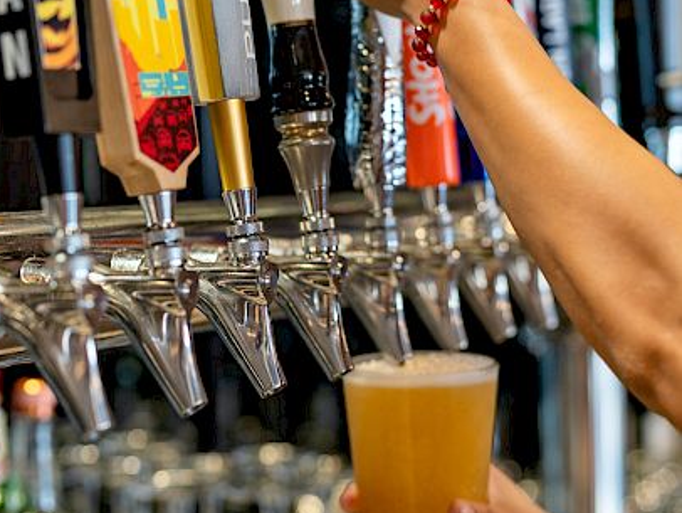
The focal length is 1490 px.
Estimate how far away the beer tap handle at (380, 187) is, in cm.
123.3
